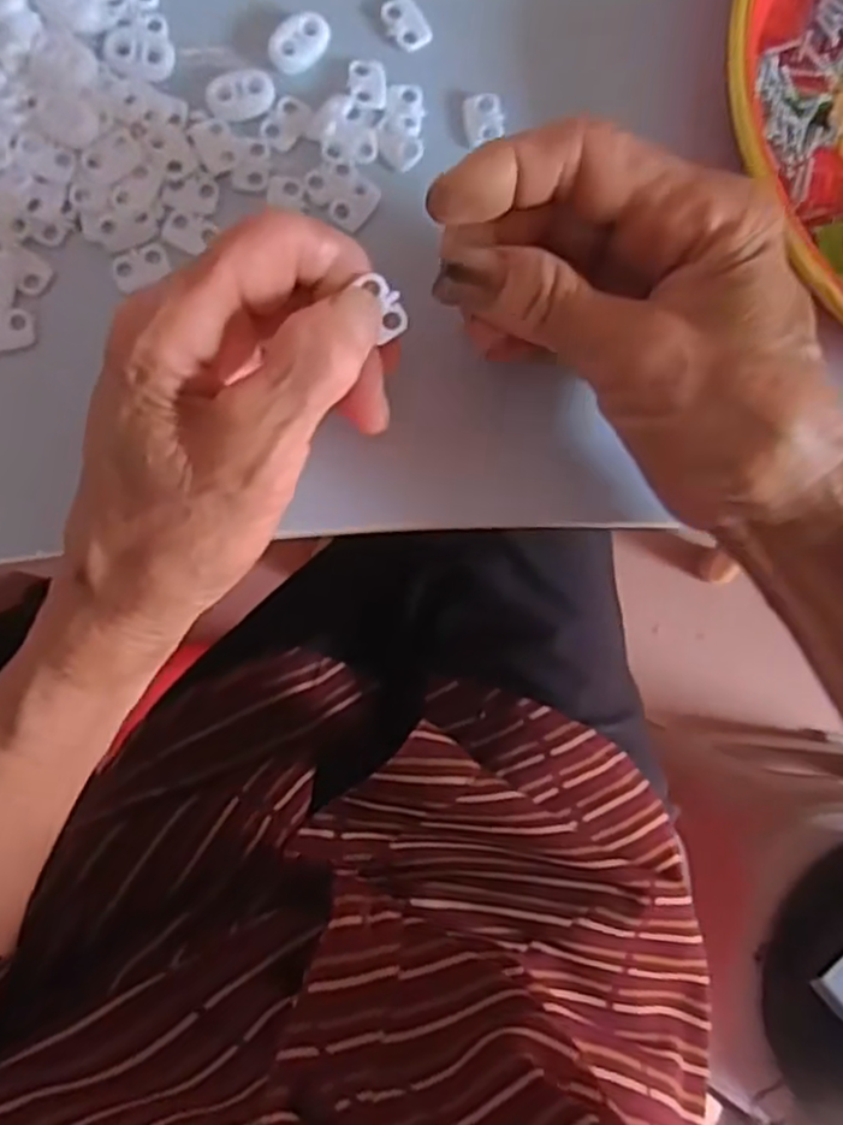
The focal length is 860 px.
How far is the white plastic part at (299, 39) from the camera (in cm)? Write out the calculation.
Opposite edges: (299, 12), (299, 73)
Actual size ≈ 2.0 cm
Size in pixels = 73 - 12 = 61 px
Depth = focal length · actual size / size in pixels = 860 · 2.0 / 61 = 28.2 cm
